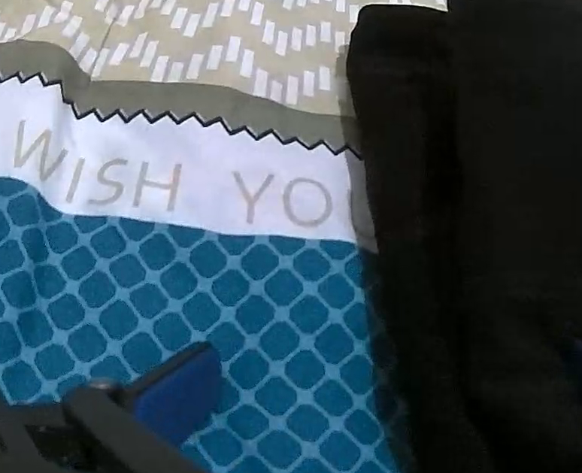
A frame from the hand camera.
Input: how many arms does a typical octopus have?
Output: An octopus typically has eight arms.
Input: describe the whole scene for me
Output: A patterned fabric, probably bedding, fills most of the view, with a beige section, a white band with partly visible lettering that reads "WISH YO", and a teal lattice section. A dark black cloth covers the right side. Part of the gripper, dark with a blue pad, shows at the bottom left.
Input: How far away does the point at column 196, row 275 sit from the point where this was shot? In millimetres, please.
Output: 168
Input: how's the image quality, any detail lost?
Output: It's a bit soft and grainy, and the dark area on the right loses most of its detail.
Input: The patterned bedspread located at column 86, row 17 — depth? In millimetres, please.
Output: 214
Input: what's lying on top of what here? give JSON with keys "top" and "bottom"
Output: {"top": "black cloth", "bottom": "patterned fabric"}
